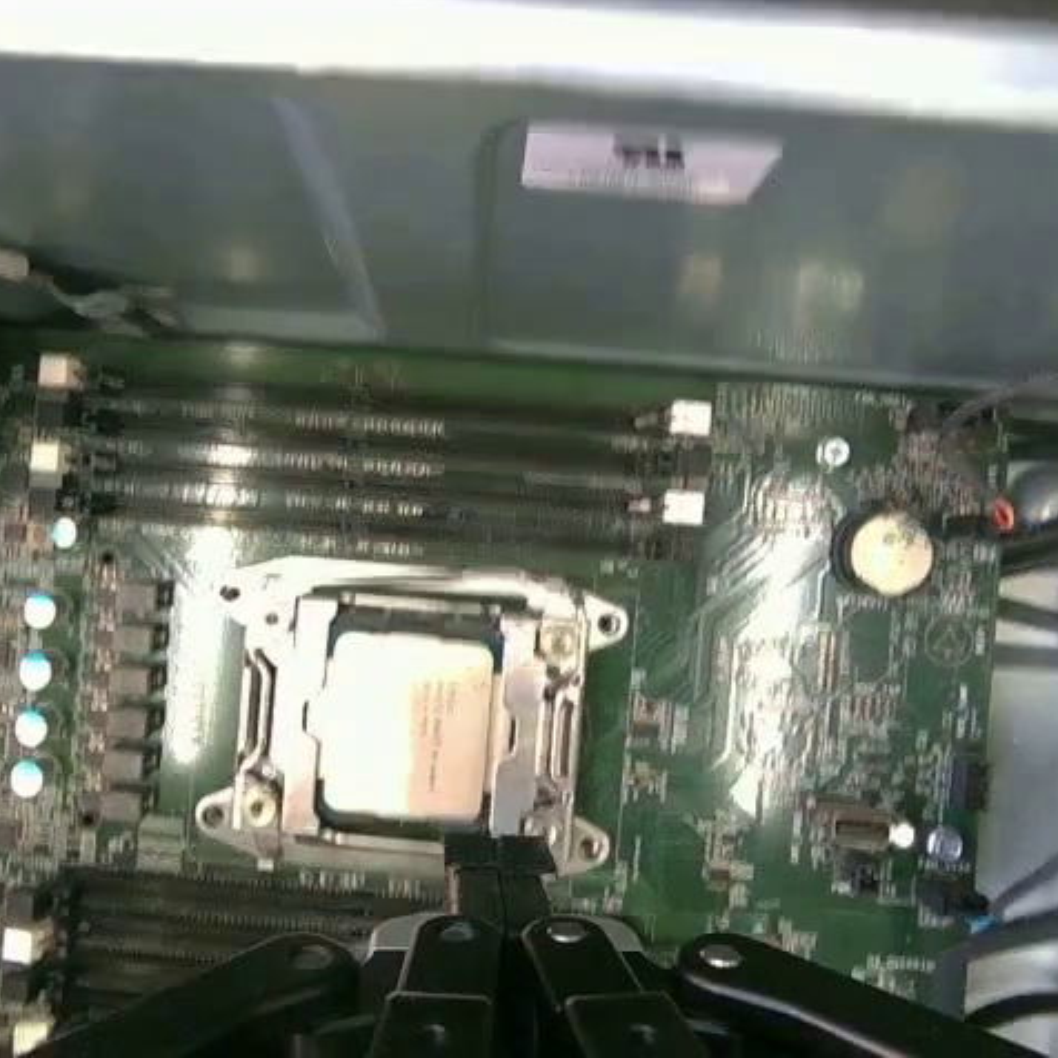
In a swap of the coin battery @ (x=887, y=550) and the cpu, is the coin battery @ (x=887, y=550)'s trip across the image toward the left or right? left
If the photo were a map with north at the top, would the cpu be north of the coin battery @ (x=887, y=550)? no
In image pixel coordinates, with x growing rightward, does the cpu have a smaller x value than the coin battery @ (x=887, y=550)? yes
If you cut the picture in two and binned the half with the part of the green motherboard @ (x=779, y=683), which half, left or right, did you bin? right
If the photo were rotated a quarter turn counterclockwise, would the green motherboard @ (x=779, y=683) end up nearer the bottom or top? top
